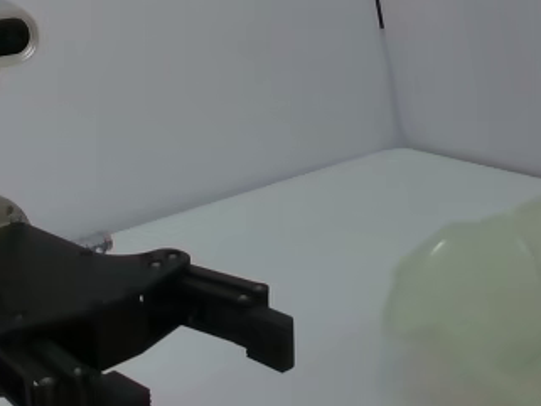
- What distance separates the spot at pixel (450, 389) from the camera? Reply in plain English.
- Close to 0.519 m.
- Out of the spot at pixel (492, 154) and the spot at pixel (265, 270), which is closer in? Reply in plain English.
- Should be the spot at pixel (265, 270).
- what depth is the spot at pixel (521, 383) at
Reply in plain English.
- The spot at pixel (521, 383) sits about 0.422 m away.
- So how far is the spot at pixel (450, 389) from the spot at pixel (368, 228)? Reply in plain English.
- My estimate is 0.285 m.
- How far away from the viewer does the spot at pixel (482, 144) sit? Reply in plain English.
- It's roughly 0.893 m from the lens.
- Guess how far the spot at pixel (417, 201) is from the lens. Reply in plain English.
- The depth is 0.831 m.
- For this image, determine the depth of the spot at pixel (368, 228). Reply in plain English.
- Depth: 0.793 m.
